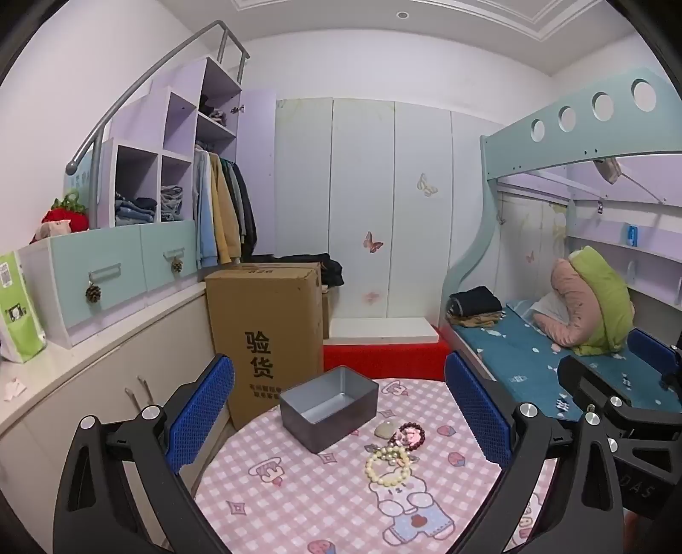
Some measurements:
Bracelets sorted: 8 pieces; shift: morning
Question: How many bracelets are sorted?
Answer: 8 pieces have been sorted.

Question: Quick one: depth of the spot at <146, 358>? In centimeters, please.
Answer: 63.6cm from the camera.

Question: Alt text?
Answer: Gripper view of a pastel bedroom with a grey bin and beaded jewelry on a pink checkered tablecloth.

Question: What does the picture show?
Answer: A bedroom with a bunk bed, open shelves of clothes, a large cardboard box, and a table with a pink checkered cloth holding a grey bin and beaded bracelets, seen between black and blue grippers.

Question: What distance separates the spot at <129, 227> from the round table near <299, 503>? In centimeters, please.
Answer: It's about 88.4cm.

